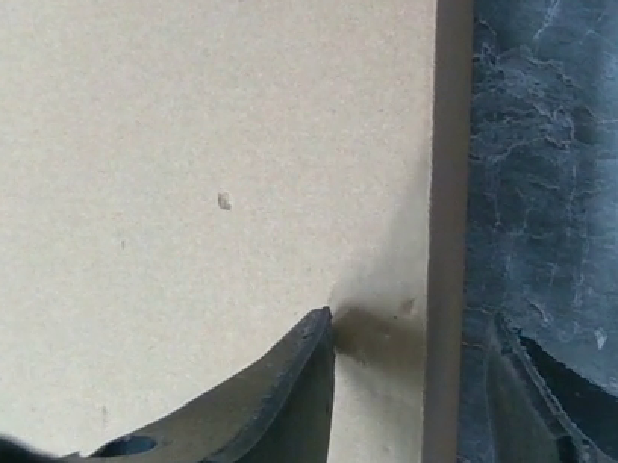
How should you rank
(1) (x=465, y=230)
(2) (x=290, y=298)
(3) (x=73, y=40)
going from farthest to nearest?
(3) (x=73, y=40) → (1) (x=465, y=230) → (2) (x=290, y=298)

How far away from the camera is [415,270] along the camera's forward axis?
0.150 metres

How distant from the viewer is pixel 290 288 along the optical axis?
16.9 cm

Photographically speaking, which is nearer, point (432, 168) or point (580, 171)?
point (432, 168)

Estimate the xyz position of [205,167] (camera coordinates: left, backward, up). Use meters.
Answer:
(0.027, -0.183, 0.017)

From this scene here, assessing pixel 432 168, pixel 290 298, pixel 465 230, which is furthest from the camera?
pixel 465 230

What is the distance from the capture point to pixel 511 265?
185 millimetres

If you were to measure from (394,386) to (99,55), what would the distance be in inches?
5.13

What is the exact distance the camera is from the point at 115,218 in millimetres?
204

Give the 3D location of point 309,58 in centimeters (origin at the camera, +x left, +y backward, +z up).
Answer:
(-0.1, -16.2, 4.2)

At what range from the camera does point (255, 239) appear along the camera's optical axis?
0.174 m

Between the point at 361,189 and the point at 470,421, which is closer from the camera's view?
the point at 361,189

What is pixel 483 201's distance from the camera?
18.9 cm

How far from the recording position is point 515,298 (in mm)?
185

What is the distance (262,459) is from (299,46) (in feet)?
0.363

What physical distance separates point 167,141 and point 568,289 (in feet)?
0.392

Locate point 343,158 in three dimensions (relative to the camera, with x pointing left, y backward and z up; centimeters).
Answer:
(-0.9, -15.8, 1.8)

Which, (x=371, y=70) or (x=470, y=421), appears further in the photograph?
(x=470, y=421)

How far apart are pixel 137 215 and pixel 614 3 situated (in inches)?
5.71

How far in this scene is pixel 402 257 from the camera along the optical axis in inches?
5.96

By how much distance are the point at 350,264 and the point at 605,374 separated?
3.13 inches

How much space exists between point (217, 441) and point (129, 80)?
143 mm

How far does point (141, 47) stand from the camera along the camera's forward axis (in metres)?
0.195
